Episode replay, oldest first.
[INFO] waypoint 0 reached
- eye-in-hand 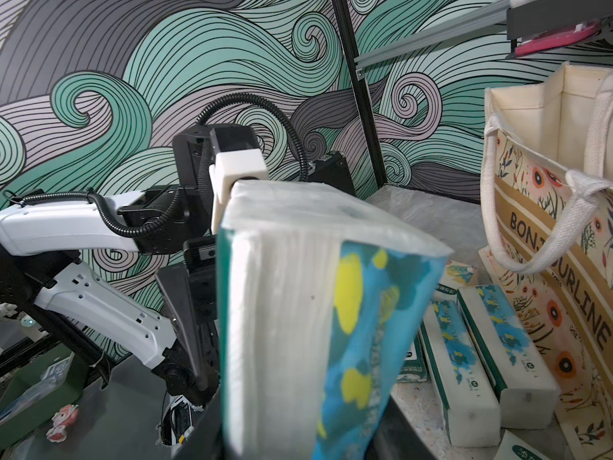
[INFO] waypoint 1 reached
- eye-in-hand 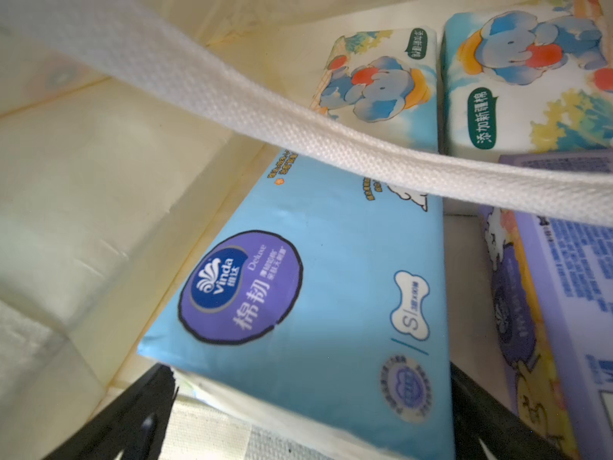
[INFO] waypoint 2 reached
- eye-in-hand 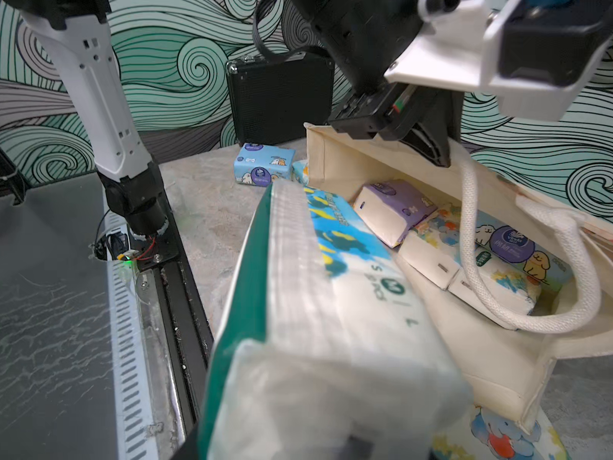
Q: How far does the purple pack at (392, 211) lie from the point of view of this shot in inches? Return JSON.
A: {"value_in": 13.3}
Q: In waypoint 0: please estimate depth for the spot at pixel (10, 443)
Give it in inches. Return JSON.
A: {"value_in": 23.1}
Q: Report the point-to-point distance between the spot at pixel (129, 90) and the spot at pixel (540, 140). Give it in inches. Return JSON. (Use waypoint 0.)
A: {"value_in": 29.9}
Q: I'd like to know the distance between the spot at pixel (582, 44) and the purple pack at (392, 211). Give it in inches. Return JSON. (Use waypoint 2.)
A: {"value_in": 9.3}
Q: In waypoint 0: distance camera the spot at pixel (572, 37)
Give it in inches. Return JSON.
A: {"value_in": 13.0}
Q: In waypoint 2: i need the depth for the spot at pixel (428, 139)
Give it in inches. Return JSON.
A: {"value_in": 8.1}
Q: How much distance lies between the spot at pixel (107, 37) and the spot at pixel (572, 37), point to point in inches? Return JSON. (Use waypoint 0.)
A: {"value_in": 30.6}
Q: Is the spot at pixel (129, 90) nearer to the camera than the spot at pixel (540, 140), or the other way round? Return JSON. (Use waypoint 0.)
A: {"value": "spot at pixel (540, 140)"}
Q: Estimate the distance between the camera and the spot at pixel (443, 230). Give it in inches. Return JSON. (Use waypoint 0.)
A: {"value_in": 25.7}
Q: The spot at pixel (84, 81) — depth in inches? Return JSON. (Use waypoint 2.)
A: {"value_in": 11.4}
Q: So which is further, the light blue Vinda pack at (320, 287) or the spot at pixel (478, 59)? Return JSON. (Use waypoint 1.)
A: {"value": "spot at pixel (478, 59)"}
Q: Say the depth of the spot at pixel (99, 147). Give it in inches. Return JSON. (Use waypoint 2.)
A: {"value_in": 13.7}
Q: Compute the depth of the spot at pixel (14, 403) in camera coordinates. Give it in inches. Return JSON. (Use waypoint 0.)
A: {"value_in": 24.6}
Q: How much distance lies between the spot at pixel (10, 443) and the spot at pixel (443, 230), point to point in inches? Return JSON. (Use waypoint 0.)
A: {"value_in": 44.8}
